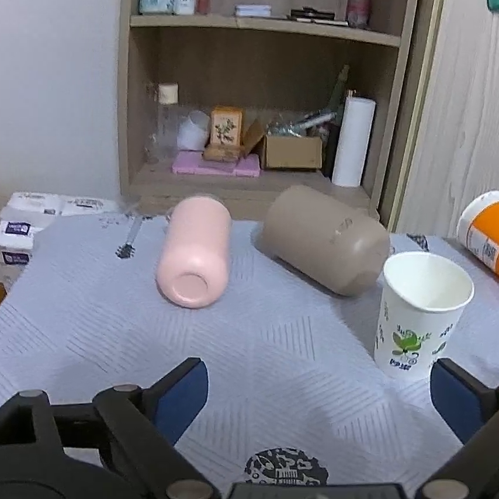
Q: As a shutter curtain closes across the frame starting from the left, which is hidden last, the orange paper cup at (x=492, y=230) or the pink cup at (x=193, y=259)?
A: the orange paper cup
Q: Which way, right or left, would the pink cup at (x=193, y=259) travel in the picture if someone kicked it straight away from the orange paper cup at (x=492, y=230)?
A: left
